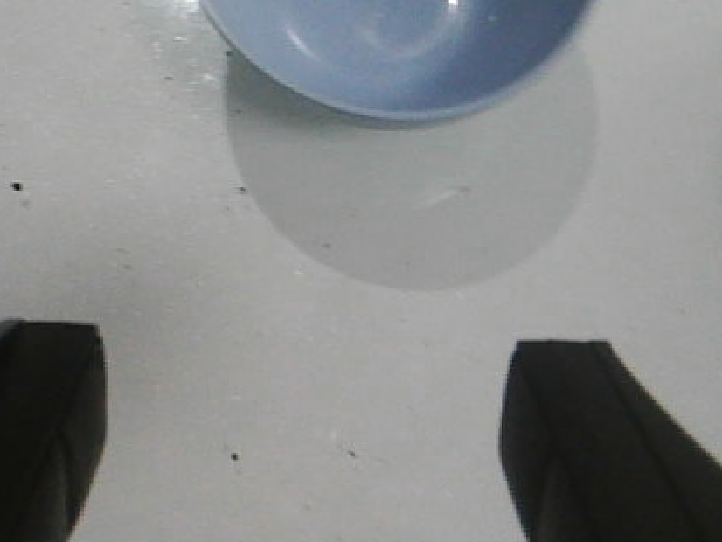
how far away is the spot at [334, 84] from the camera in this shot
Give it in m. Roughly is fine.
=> Around 0.31 m.
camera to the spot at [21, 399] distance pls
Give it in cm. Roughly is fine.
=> The depth is 9 cm.
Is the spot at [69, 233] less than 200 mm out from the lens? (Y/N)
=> N.
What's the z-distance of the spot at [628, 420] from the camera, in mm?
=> It's about 96 mm away.
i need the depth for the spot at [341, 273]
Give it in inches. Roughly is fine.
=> That's 12 in.
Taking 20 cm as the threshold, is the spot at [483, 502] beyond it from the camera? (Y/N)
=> Y.
